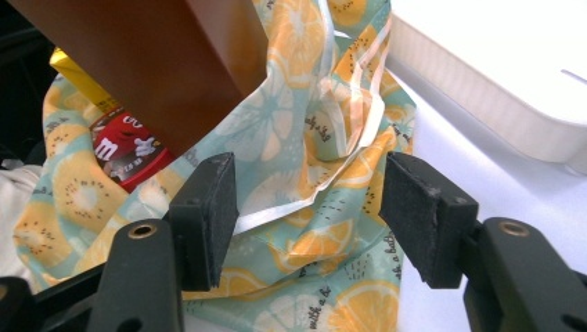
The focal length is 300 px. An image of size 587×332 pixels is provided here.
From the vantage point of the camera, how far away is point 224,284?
135 millimetres

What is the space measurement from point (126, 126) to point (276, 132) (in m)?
0.086

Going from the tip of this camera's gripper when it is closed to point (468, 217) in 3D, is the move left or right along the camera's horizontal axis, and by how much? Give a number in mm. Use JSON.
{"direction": "right", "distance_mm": 33}

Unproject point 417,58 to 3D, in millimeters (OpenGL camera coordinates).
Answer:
(91, 78, -219)

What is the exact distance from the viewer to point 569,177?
6.34 inches

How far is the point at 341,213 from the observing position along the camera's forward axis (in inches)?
5.32

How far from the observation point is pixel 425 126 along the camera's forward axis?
7.97 inches

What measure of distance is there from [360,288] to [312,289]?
2.4 centimetres

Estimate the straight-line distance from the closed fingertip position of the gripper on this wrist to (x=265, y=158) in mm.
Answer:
23

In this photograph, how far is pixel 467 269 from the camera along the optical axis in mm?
71

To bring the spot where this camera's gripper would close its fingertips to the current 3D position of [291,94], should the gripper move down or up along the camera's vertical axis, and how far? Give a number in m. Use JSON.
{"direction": "up", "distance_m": 0.035}

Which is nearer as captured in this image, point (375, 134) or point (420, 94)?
point (375, 134)

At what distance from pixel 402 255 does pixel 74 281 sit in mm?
135

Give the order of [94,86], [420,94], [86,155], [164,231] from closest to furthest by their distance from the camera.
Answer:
[164,231]
[86,155]
[94,86]
[420,94]

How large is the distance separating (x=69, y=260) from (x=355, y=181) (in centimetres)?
14.5

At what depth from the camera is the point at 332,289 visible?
14.7 cm

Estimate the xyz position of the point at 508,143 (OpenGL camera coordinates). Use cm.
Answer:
(12.7, 1.3, -17.7)

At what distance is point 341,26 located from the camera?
238mm

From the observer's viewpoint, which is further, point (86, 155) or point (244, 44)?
point (86, 155)

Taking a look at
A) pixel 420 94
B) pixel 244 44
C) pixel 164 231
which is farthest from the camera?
pixel 420 94

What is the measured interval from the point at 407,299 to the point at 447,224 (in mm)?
92

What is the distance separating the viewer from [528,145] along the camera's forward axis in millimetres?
165

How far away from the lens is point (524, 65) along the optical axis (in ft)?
0.685

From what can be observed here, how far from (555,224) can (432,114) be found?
0.094m

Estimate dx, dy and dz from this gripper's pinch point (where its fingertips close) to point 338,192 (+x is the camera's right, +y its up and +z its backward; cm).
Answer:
(1.2, -0.6, -2.9)

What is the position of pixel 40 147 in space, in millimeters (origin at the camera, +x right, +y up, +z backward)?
(-313, 23, -371)

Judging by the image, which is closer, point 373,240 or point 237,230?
point 237,230
